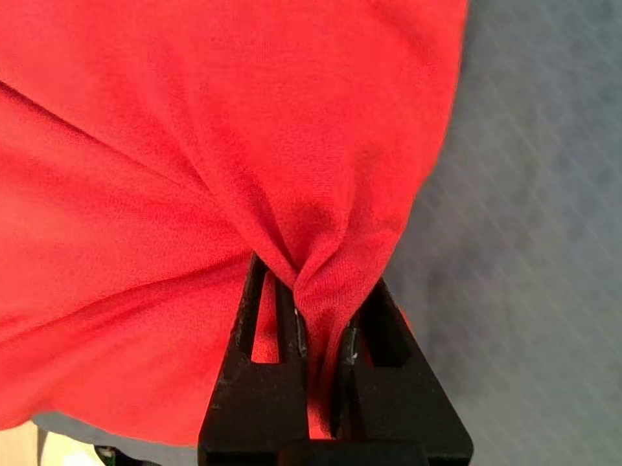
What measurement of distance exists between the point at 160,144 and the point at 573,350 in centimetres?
15.7

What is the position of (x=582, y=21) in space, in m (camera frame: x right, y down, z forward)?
(0.074, -0.059, 0.122)

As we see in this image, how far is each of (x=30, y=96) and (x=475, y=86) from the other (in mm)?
141

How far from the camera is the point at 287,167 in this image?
4.77 inches

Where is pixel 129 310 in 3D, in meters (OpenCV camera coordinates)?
(-0.068, 0.029, 0.150)

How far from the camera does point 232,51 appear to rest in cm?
11.9

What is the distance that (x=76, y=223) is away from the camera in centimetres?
14.0

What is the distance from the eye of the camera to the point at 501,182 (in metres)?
0.139

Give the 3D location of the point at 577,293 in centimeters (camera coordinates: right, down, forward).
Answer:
(8.9, 2.0, 14.7)

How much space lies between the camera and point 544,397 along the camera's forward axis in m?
0.159

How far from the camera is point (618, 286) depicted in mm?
144

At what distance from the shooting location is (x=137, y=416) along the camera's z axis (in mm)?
159

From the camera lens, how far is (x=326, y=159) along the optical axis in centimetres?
11.9

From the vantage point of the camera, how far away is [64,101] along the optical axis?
4.98 inches

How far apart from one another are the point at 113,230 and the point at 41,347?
0.065m

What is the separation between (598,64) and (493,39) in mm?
30

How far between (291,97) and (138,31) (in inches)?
2.00

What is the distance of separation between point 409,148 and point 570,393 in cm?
11.2
